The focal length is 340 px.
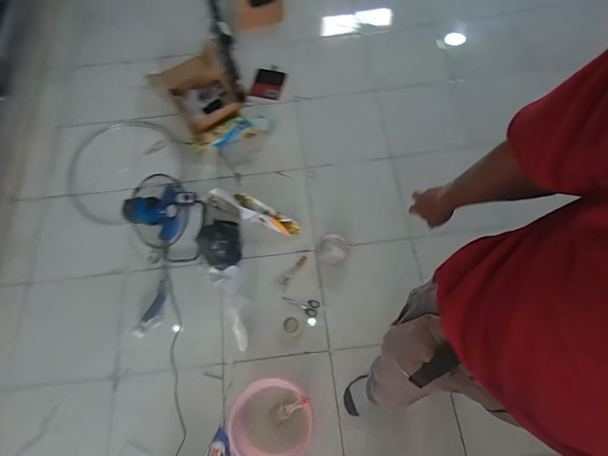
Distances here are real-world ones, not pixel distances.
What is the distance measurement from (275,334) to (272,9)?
66.31 inches

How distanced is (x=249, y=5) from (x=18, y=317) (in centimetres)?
182.7

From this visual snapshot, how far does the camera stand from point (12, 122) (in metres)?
1.592

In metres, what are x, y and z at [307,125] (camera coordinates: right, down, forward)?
(0.016, -0.533, 1.752)

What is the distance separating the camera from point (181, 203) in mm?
1468

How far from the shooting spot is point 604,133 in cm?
17.7

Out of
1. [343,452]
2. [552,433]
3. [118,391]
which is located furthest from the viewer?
[118,391]

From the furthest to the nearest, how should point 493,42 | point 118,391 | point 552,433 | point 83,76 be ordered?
point 83,76
point 493,42
point 118,391
point 552,433

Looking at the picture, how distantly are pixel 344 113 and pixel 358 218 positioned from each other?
58.2 cm

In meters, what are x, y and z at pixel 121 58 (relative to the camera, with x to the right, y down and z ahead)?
(-0.929, -0.864, 1.719)

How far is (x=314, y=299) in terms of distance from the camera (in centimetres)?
135.1

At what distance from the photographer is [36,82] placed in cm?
164.2

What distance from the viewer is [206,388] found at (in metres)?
1.230

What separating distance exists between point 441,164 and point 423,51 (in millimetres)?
712

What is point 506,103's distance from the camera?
158.6 centimetres

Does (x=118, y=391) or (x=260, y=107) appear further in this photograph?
(x=260, y=107)

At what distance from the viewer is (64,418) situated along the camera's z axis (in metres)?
1.224

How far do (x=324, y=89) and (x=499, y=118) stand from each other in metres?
0.875

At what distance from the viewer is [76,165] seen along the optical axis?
1.657 metres

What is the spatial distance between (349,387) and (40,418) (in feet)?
3.644

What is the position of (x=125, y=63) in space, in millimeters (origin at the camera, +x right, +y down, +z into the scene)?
(-910, -839, 1720)

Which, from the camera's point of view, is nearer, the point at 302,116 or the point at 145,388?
the point at 145,388

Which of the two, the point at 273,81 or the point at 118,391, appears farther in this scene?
the point at 273,81
